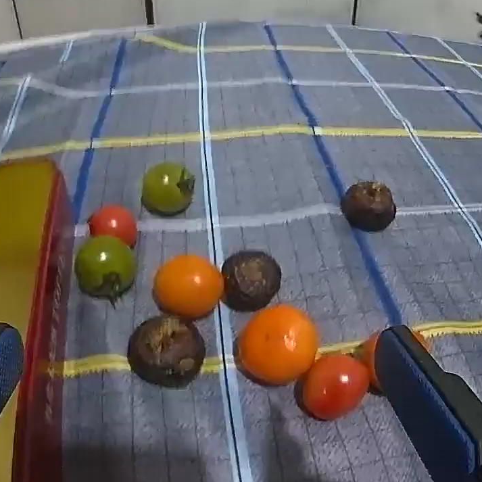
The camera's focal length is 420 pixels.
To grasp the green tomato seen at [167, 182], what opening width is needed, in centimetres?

3.5

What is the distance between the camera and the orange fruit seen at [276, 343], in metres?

0.184

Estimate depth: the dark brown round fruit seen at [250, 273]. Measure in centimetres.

22.2

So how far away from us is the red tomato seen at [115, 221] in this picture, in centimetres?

25.3

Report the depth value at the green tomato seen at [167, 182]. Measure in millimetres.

277

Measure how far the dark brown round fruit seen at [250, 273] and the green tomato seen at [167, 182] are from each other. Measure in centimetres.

8.9

